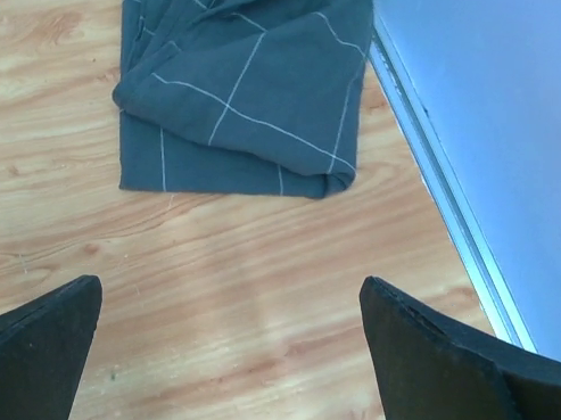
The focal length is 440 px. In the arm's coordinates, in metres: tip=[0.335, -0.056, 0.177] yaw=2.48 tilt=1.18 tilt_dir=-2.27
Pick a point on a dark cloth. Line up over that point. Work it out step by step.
Dark cloth: pixel (237, 91)
Spot straight below the gripper: (214, 333)
Offset right in the image ≈ 0.010 m
Offset up in the image ≈ 0.161 m
Image right, in the arm's axes = (cos(yaw), sin(yaw)) = (cos(2.48), sin(2.48)) = (-0.789, 0.614)
Image up, in the arm's axes = (-sin(yaw), cos(yaw)) = (-0.614, -0.789)
Move = offset right × image right + offset up × image up = 0.010 × (-0.789, 0.614) + 0.161 × (-0.614, -0.789) = (-0.107, -0.121) m
New position = tip + move = (0.335, -0.056) + (-0.107, -0.121) = (0.228, -0.177) m
Length of the move = √((-0.107)² + (-0.121)²) = 0.162 m
Lined up already (within 0.02 m)? 0.162 ≥ 0.02, so no
